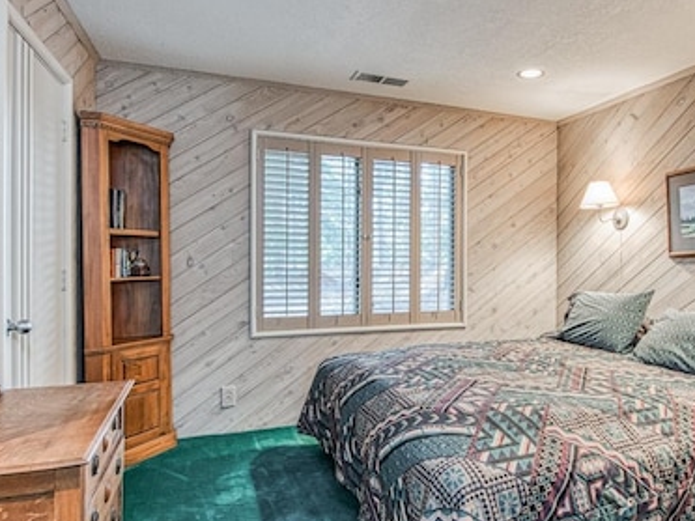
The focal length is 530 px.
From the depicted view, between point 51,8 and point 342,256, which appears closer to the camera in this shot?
point 51,8

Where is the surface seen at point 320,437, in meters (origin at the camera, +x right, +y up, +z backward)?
(-0.14, -1.05, -3.23)

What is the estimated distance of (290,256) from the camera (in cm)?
413

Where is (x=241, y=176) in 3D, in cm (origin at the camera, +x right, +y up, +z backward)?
(-73, 61, -406)

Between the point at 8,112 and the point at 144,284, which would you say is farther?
the point at 144,284

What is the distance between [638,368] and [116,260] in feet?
10.4

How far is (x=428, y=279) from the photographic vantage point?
446cm

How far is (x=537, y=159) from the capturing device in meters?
4.68

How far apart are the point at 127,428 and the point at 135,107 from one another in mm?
2100

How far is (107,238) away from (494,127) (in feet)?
10.2

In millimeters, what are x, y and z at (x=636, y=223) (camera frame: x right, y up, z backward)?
(2165, 281, -3695)

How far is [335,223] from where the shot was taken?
421 centimetres

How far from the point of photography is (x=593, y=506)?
1639mm

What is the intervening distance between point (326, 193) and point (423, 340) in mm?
1449

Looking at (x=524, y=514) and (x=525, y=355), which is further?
(x=525, y=355)

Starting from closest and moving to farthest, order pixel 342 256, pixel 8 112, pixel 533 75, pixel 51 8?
1. pixel 8 112
2. pixel 51 8
3. pixel 533 75
4. pixel 342 256

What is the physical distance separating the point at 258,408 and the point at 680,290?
10.2 feet

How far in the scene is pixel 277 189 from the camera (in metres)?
4.11

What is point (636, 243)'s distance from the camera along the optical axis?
3.69 metres

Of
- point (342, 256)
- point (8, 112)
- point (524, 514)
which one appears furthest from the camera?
point (342, 256)

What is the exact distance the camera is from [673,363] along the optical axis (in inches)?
102

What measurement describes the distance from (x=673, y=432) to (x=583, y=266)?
105 inches

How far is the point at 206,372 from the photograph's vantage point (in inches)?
158
